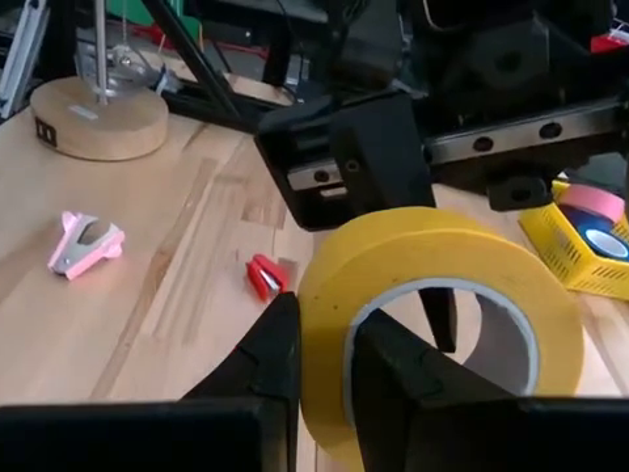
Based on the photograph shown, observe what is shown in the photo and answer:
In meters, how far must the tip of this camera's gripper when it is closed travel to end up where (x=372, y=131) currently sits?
0.061

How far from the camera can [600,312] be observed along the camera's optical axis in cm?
45.8

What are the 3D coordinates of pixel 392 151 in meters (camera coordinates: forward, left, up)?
(0.137, -0.025, 0.027)

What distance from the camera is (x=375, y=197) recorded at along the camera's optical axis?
15.3cm

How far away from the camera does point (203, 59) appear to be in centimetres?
50.0

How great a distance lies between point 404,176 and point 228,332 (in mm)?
217

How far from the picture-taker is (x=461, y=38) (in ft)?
0.472

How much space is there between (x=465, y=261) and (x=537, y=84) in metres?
0.090

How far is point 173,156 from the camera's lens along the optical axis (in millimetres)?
468

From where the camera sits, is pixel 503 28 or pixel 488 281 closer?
pixel 488 281

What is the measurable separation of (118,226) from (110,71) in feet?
0.678

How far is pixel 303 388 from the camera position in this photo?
0.283 feet

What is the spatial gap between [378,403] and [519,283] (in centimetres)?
3.6

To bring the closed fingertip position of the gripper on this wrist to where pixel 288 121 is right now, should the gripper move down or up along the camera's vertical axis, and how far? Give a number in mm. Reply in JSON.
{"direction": "up", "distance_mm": 61}

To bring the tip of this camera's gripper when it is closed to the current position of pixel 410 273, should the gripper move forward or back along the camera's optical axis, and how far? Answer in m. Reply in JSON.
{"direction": "back", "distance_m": 0.026}

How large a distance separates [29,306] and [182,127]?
30.5 centimetres

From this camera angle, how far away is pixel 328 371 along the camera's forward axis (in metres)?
0.086

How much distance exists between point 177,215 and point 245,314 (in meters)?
0.127

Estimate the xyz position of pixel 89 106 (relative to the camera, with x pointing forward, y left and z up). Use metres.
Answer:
(0.435, 0.240, 0.138)

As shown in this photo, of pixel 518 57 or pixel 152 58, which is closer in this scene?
pixel 518 57

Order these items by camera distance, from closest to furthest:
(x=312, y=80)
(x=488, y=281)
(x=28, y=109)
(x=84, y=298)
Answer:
(x=488, y=281)
(x=84, y=298)
(x=28, y=109)
(x=312, y=80)

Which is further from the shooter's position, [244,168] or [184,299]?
[244,168]

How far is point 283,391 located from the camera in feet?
0.200

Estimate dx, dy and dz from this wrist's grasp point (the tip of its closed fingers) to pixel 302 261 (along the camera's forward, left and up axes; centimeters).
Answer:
(28.2, 1.5, -0.5)

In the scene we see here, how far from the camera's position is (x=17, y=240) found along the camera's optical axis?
12.55 inches

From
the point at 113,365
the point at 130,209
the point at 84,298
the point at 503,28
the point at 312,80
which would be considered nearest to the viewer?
the point at 503,28

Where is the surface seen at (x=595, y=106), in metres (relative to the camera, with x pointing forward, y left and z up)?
(0.137, -0.087, 0.040)
